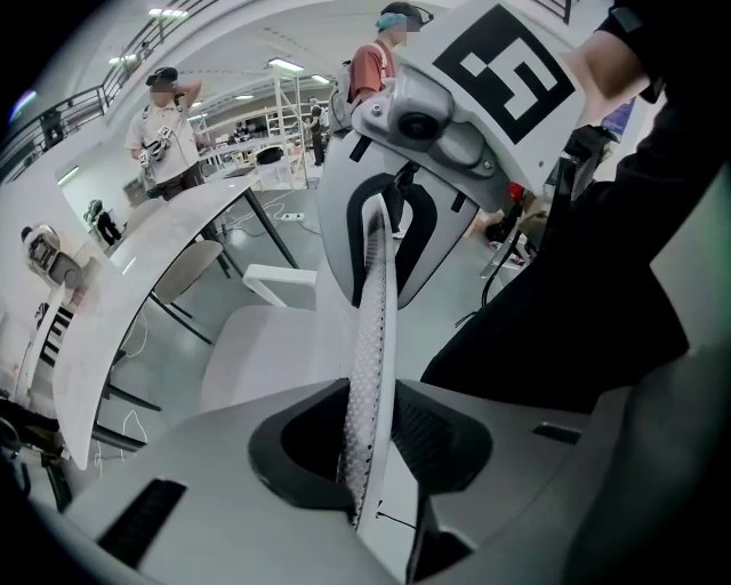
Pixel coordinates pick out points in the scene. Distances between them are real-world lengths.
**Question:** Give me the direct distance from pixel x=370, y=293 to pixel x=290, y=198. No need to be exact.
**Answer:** about 8 feet

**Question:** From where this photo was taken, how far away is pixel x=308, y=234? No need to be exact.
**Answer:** about 5 feet

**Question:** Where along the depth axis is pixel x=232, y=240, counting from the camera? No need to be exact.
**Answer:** about 5 feet

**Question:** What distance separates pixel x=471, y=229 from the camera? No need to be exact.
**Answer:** about 5 feet

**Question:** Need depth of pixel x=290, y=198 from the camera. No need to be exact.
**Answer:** about 6 feet

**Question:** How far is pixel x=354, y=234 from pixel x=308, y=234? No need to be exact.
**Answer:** about 5 feet

